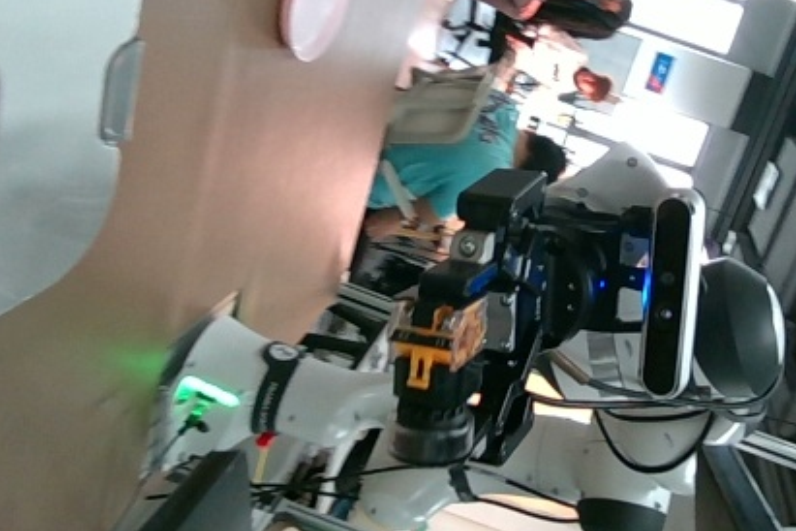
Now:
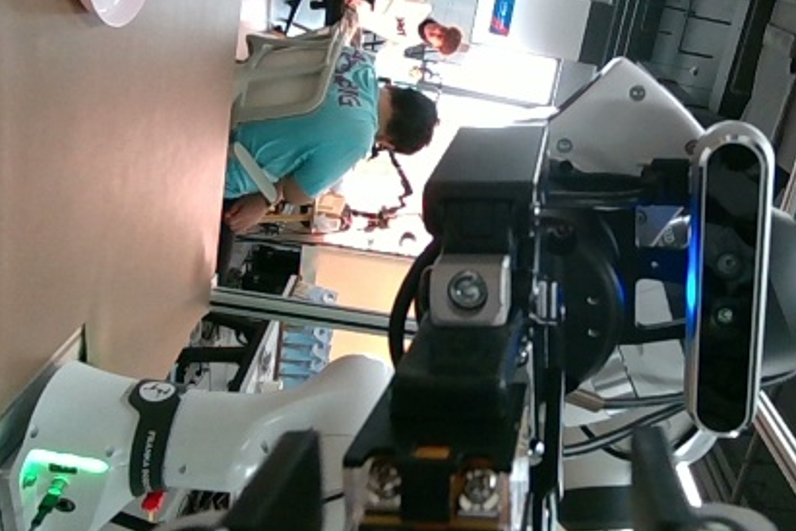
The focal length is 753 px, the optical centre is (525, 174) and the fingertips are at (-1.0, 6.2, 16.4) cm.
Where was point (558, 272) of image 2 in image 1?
[550, 264]
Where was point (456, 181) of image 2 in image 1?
[475, 192]
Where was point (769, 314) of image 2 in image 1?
[722, 341]
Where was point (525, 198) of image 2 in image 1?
[507, 206]
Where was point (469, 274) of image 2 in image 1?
[470, 238]
